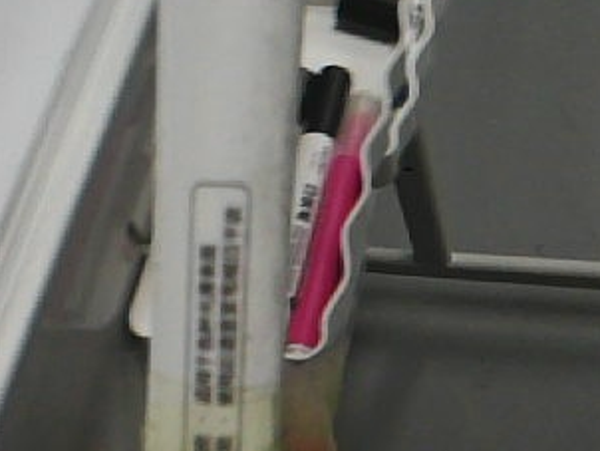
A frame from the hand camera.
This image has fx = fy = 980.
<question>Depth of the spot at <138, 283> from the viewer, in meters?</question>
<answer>Roughly 0.416 m from the viewpoint.</answer>
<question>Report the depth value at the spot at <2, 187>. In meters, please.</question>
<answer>Somewhere near 0.266 m.</answer>
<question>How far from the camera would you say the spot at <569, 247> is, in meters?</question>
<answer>Estimated at 1.220 m.</answer>
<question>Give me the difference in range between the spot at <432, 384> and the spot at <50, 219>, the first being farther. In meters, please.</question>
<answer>The spot at <432, 384> is 0.890 m farther back.</answer>
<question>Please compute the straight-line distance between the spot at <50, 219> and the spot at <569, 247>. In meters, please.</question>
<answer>My estimate is 1.030 m.</answer>
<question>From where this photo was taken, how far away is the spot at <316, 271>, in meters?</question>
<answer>It's 0.415 m away.</answer>
